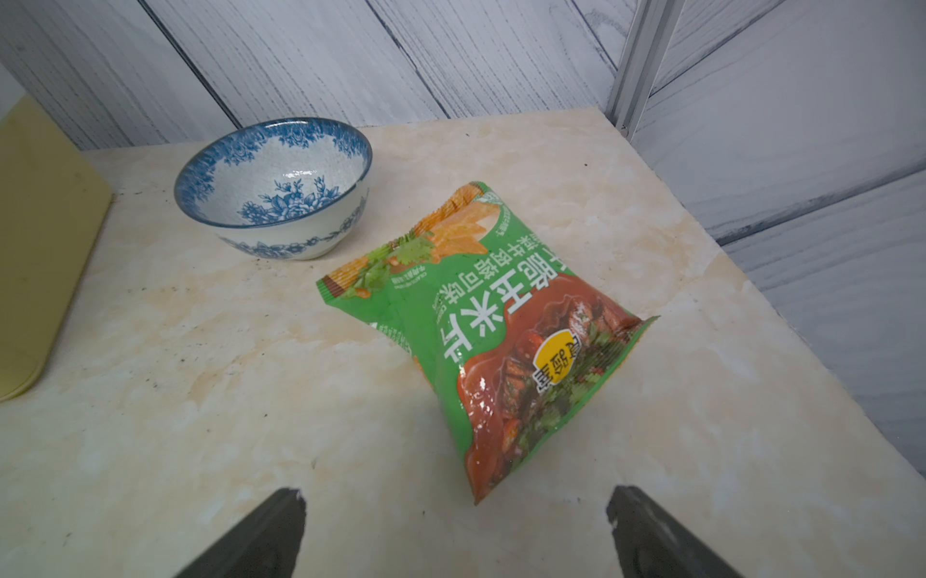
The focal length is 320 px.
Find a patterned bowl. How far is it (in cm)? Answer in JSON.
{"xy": [275, 187], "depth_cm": 24.7}
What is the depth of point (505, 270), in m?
0.15
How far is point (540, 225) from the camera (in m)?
0.25
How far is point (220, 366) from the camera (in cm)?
18.5
